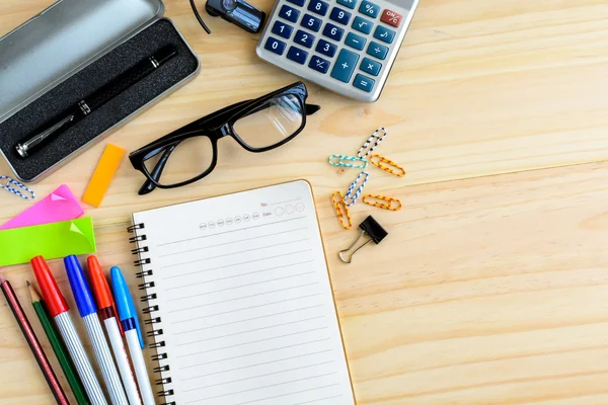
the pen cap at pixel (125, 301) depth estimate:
70cm
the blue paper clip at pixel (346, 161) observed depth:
72cm
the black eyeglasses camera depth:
70cm
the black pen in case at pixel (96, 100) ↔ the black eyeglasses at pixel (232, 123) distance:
10cm
